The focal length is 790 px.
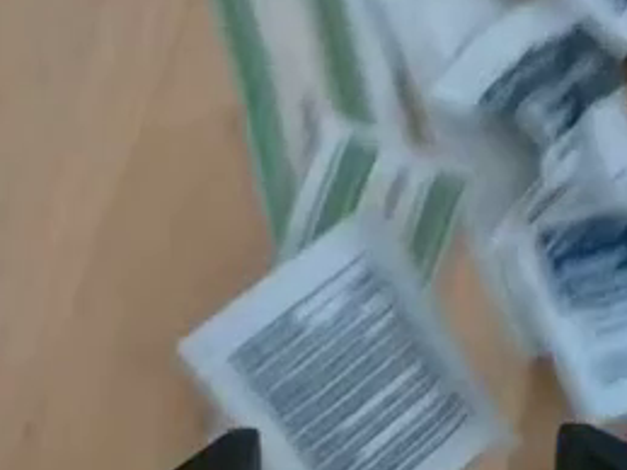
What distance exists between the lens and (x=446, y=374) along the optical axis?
157 millimetres

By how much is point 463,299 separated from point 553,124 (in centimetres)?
4.1

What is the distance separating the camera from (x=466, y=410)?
15.7 centimetres

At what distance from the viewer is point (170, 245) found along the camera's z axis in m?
0.161

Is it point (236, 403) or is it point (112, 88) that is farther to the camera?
point (112, 88)

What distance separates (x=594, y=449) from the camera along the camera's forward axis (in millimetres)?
93

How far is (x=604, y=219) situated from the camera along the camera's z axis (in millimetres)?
166

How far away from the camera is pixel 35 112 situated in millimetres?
163

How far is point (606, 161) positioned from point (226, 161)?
7.9 centimetres

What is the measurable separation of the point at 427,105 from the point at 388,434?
0.227 feet

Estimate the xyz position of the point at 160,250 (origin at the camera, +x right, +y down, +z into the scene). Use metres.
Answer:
(-0.031, 0.003, 0.160)

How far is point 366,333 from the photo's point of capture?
15.3 cm

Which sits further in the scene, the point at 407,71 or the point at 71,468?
the point at 407,71

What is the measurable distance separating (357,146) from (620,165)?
0.182 feet

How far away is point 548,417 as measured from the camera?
0.527 feet

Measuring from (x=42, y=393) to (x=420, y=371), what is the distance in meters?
0.074

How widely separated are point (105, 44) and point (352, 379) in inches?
3.38

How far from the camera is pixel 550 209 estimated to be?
163mm

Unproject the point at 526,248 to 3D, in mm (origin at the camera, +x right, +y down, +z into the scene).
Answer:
(44, 3, 162)

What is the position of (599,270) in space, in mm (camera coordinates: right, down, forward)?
(60, 8, 164)

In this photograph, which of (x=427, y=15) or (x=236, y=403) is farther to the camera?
(x=427, y=15)
